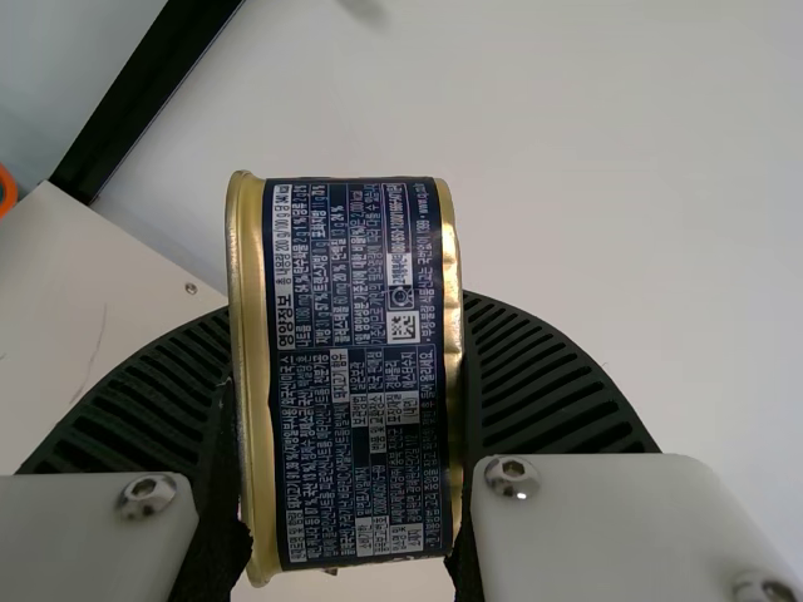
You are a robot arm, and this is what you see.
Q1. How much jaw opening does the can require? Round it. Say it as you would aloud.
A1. five centimetres

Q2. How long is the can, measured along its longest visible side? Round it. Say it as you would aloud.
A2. eight centimetres

